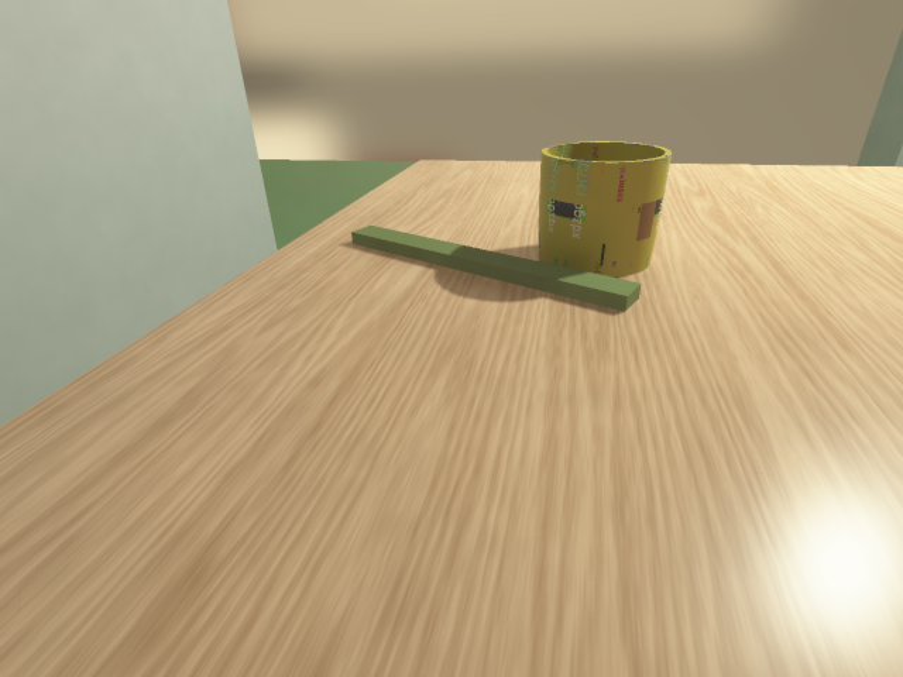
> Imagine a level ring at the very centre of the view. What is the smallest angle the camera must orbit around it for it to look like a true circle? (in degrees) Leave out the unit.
61
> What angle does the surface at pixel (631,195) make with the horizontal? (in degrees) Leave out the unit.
90
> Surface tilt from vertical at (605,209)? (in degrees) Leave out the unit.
1
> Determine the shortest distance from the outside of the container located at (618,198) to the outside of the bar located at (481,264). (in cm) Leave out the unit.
1.4
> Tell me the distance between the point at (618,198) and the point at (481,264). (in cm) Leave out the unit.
11.2
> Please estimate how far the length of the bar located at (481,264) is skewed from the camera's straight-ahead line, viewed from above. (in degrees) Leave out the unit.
52
